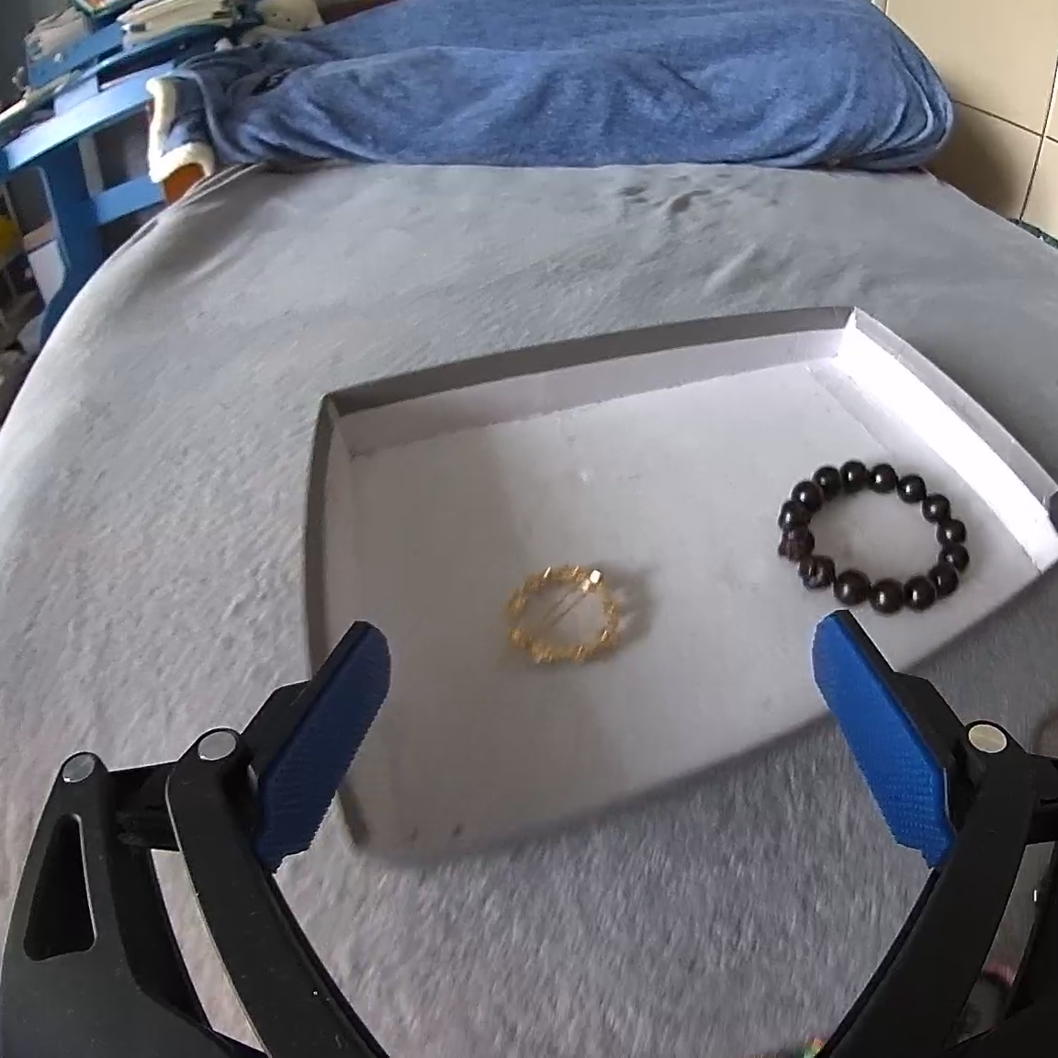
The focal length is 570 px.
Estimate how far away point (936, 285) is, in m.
0.45
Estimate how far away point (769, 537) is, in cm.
21.9
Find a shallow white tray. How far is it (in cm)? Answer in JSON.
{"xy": [651, 455], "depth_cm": 25.3}
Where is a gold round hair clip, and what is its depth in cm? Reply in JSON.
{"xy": [585, 583], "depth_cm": 19.7}
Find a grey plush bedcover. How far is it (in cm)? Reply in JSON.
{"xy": [177, 583], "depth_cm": 18.5}
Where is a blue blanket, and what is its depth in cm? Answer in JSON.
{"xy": [728, 64], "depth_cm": 75.4}
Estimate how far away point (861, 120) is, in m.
0.72
